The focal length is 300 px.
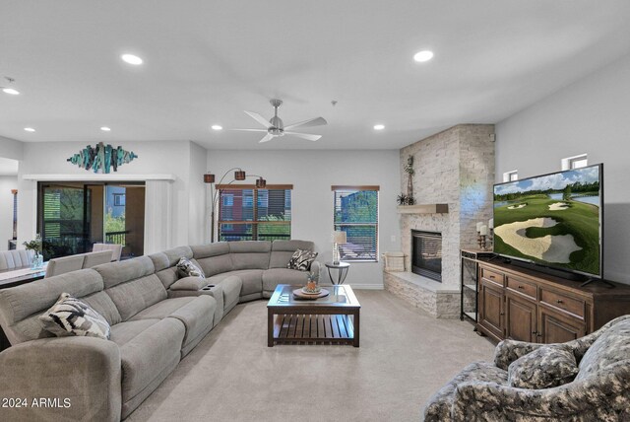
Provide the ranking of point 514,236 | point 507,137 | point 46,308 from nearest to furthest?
point 46,308 < point 514,236 < point 507,137

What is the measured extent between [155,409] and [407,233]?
195 inches

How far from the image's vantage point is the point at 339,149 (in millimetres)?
6277

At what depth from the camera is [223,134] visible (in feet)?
17.0

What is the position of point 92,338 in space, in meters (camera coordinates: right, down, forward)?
(-1.56, 0.89, 2.12)

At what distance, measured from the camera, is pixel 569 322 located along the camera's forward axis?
8.23 feet

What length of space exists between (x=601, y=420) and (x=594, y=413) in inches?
1.3

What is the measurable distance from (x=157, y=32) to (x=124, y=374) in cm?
250

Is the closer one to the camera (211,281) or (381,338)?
(381,338)

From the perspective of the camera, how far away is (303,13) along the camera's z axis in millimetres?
2049

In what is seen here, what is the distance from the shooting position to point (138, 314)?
324 cm

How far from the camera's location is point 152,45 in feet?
8.10

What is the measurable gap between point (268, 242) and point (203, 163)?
214 cm

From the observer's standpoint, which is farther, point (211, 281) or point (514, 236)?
point (211, 281)

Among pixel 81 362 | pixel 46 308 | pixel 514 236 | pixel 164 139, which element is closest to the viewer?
pixel 81 362

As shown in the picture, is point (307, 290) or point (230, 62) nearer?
point (230, 62)

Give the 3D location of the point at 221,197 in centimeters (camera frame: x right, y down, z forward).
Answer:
(-198, -28, 646)

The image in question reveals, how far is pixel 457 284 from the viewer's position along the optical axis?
465 centimetres

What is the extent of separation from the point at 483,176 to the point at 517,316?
7.04 feet

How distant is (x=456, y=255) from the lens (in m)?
4.67

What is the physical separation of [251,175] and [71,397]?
15.8ft

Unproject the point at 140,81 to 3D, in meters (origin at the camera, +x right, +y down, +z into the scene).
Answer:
(-1.81, -1.34, 3.15)

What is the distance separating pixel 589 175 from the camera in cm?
254
